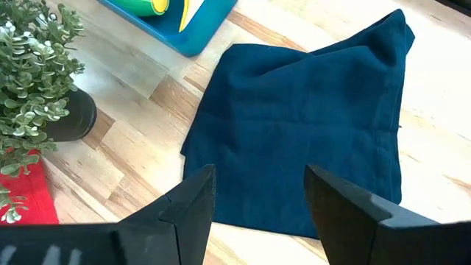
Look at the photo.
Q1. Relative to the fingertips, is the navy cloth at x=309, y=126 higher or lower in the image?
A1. Higher

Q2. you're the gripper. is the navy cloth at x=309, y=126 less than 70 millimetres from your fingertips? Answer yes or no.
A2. No

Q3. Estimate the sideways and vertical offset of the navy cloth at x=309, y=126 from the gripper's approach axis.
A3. 63 millimetres to the right, then 27 millimetres down

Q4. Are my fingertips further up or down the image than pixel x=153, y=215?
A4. Up

